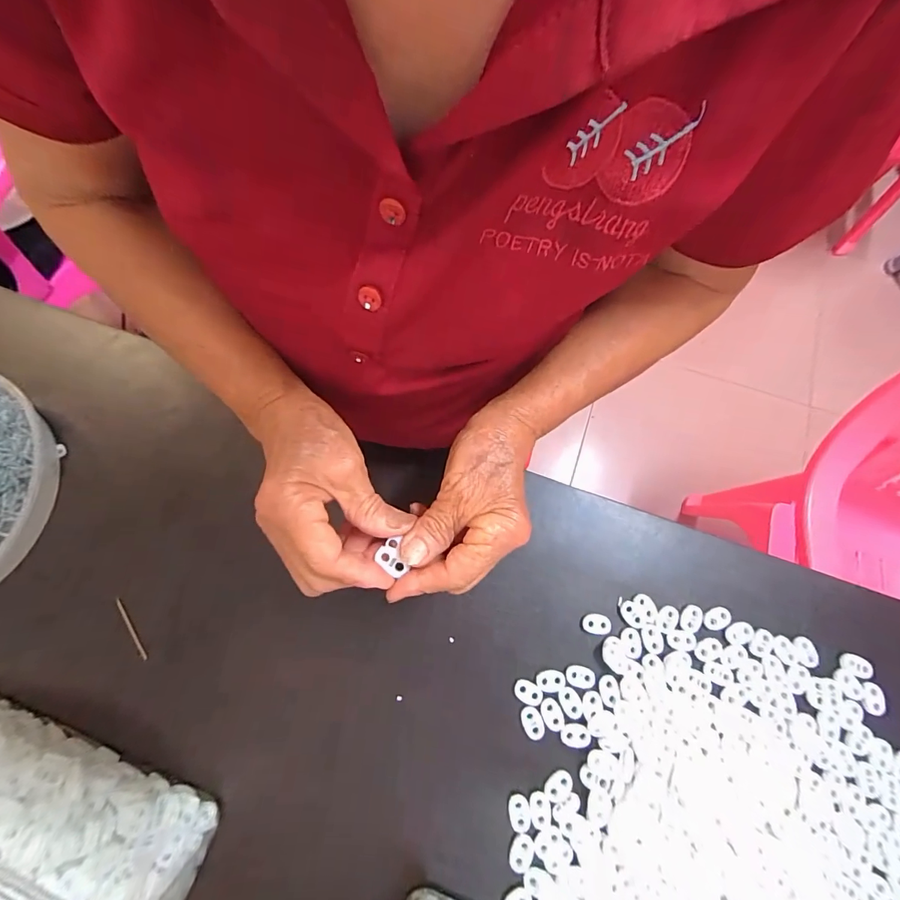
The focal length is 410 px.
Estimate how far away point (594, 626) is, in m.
0.340
